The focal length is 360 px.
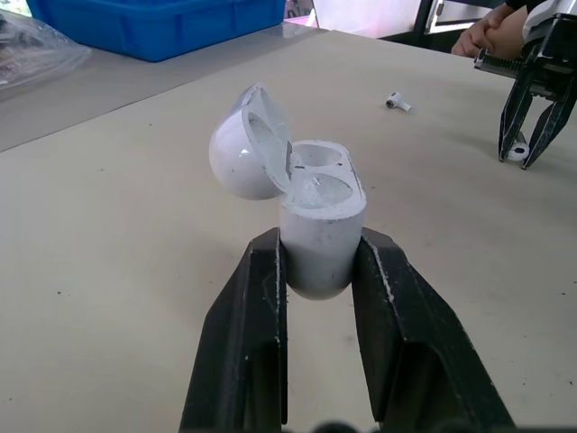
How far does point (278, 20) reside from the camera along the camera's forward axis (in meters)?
0.62

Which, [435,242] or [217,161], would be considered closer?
[217,161]

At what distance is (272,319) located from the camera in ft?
0.20

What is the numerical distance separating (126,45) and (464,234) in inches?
16.29

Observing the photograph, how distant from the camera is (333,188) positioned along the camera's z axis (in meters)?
0.08

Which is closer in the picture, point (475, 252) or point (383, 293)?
point (383, 293)

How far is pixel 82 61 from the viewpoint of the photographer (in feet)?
1.22

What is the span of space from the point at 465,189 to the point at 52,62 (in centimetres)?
39.4

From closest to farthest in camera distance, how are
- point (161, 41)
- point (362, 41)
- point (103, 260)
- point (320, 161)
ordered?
point (320, 161) < point (103, 260) < point (161, 41) < point (362, 41)

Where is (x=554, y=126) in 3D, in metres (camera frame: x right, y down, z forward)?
(0.197, -0.067, 0.262)

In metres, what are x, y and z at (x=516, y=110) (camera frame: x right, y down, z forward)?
(0.173, -0.082, 0.269)

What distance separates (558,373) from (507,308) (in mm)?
32

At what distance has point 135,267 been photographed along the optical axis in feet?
0.55

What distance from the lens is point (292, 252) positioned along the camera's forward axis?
0.268 feet

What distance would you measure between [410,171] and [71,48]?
0.36m

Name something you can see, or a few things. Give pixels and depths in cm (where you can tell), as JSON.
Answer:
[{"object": "table", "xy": [135, 208]}, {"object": "case", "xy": [320, 225], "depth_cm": 7.4}]

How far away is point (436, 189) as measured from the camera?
0.788 ft

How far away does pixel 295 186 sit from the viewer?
0.265 ft
